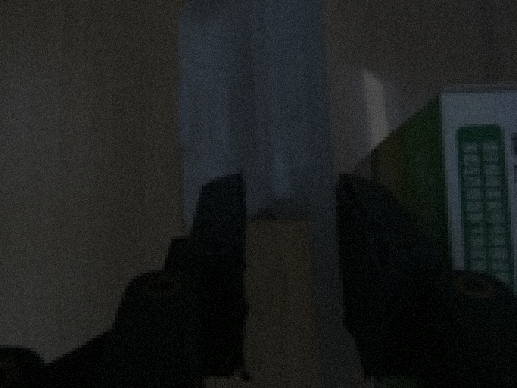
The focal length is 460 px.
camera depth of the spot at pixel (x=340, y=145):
0.187 metres
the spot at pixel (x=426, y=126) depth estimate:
0.100 metres
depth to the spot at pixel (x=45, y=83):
0.196 metres
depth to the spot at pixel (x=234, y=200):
0.094 metres
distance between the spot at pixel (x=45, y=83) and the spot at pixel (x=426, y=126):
0.163 metres
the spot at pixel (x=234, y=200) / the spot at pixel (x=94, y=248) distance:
0.114 metres
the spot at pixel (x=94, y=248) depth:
0.187 metres
